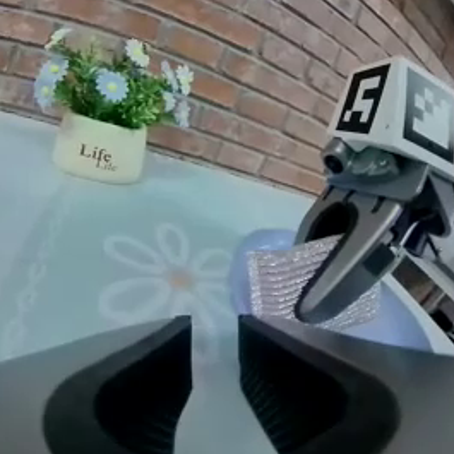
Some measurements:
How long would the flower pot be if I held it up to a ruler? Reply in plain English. 11.5 centimeters, roughly.
